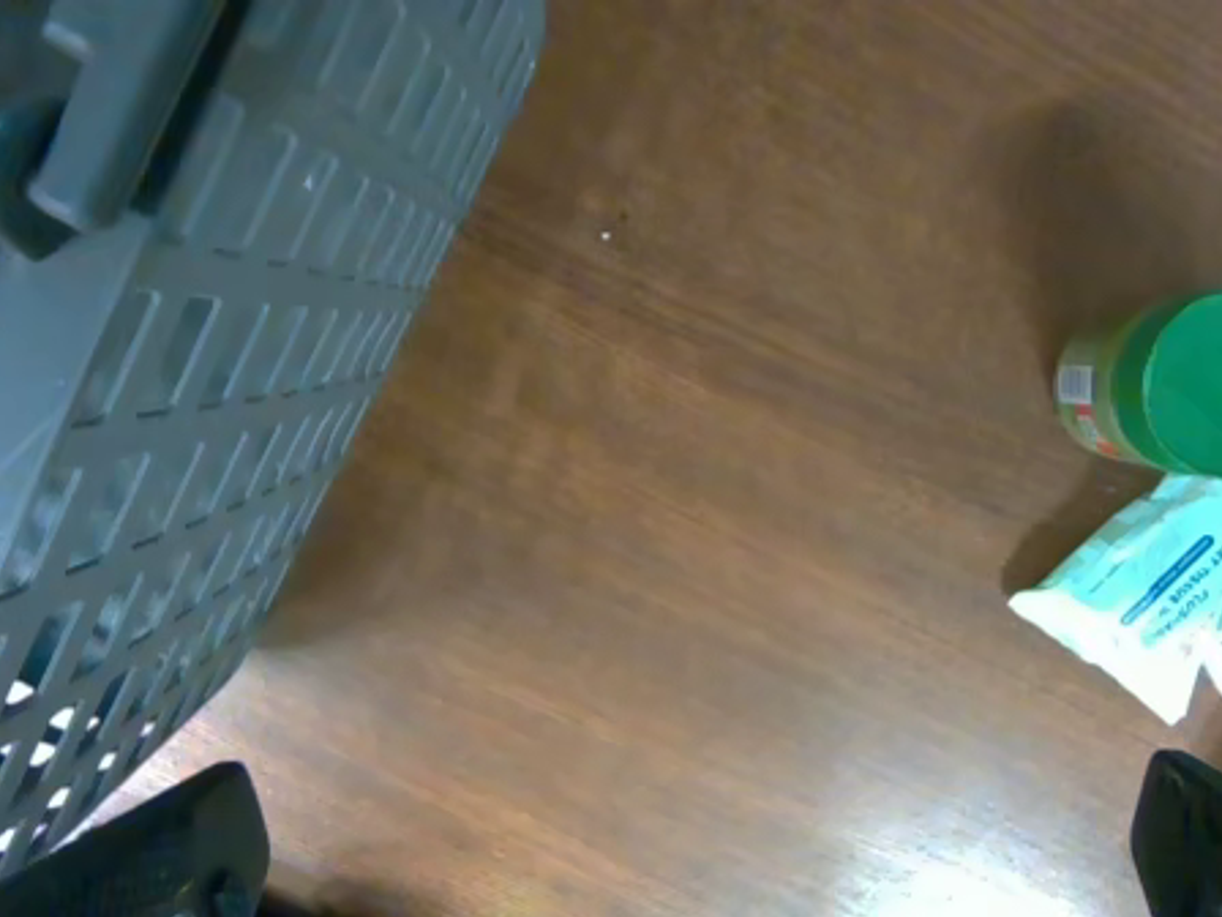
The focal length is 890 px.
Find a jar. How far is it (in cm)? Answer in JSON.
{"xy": [1190, 386], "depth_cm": 30.5}
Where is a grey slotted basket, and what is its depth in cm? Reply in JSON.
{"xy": [154, 399], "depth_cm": 18.2}
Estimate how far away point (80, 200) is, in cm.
12.9
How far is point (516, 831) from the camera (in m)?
0.41
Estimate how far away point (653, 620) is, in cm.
40.2
